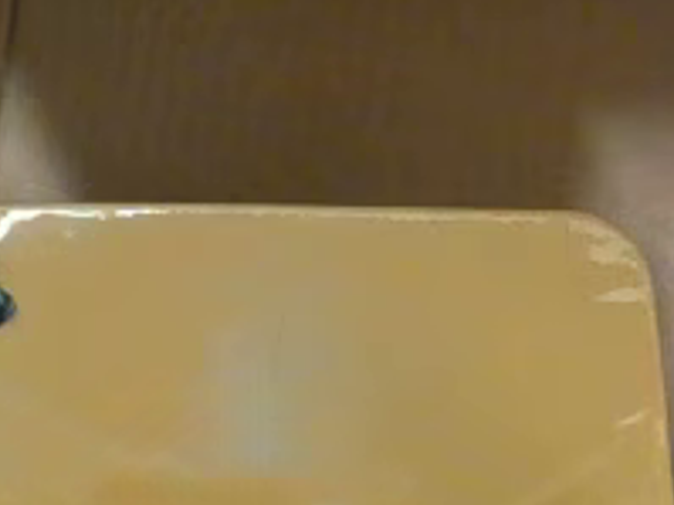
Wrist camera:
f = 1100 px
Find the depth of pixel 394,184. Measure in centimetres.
16.9

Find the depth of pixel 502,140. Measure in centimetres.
16.9

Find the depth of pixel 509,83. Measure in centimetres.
16.8

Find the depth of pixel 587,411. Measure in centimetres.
9.3

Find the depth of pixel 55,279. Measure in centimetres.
8.9

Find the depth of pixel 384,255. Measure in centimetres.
9.4

